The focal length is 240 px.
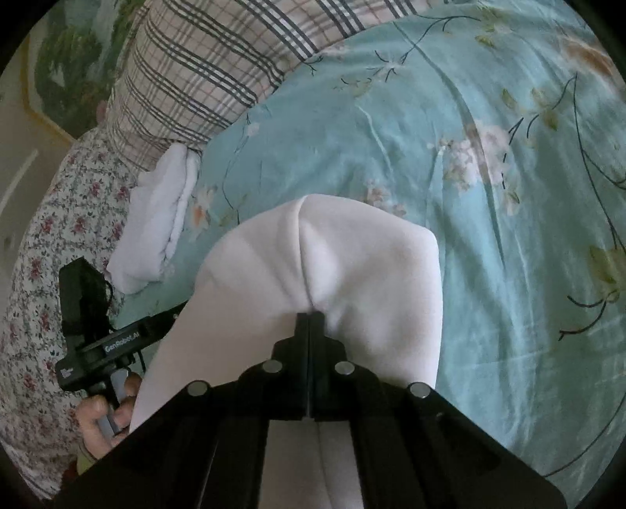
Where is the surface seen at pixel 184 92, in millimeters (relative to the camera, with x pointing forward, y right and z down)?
(327, -238, -310)

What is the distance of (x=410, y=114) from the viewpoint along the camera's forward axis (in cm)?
16.2

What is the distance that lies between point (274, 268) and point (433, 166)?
12.6 cm

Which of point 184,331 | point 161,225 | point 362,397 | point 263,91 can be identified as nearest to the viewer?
point 362,397

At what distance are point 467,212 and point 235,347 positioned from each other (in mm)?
156

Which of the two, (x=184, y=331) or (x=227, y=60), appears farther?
(x=227, y=60)

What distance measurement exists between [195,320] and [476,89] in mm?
281

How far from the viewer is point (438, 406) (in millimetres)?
56

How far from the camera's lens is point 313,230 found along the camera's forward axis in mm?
128

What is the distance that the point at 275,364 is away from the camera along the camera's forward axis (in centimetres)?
7.9

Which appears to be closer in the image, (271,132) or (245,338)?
(245,338)

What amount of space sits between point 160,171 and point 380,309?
1.845 ft

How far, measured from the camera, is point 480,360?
0.082 metres

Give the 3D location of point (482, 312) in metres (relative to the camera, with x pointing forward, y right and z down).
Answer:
(0.092, 0.082, 0.026)

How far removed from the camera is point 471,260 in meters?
0.106

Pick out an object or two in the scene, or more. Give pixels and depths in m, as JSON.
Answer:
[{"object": "bed", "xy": [450, 165], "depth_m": 0.135}, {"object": "white garment", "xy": [352, 259], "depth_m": 0.121}]

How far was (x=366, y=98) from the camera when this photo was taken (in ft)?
0.642

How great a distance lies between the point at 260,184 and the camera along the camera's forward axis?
26.9cm
